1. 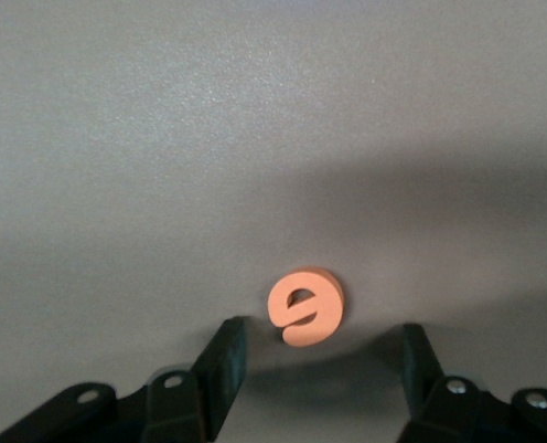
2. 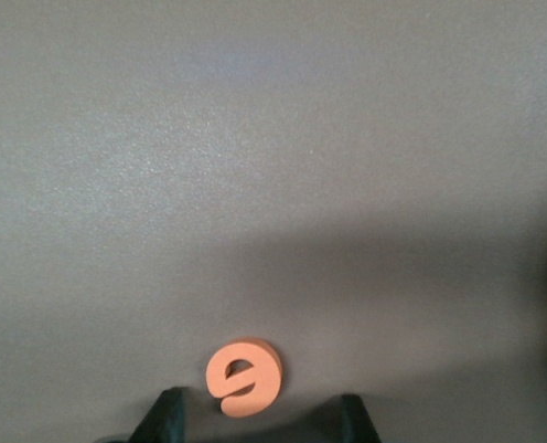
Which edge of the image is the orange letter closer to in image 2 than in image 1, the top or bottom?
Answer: Bottom
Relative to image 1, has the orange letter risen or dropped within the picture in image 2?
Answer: Dropped
